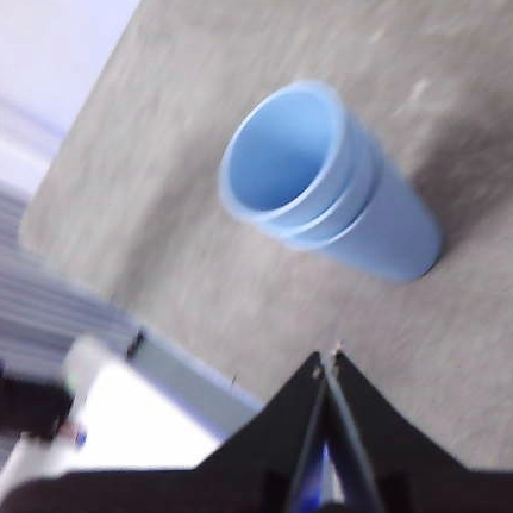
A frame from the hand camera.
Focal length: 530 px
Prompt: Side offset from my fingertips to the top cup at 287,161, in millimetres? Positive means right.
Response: -24

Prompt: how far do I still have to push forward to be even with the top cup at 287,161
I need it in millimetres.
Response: 219

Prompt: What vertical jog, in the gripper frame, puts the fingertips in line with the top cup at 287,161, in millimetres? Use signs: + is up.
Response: 10

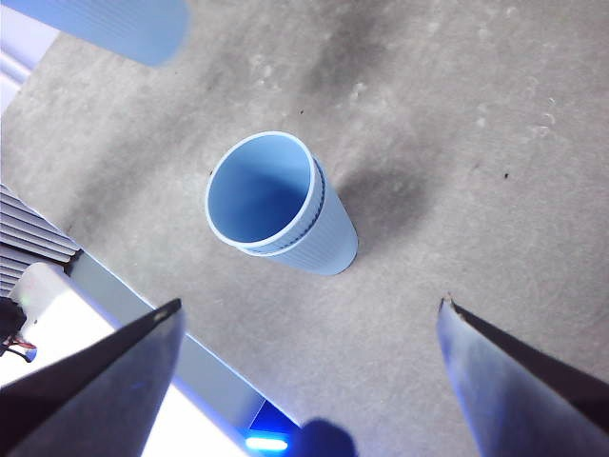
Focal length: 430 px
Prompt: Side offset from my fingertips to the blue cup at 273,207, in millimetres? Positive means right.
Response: -31

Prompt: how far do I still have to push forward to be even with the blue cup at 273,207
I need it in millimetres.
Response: 217

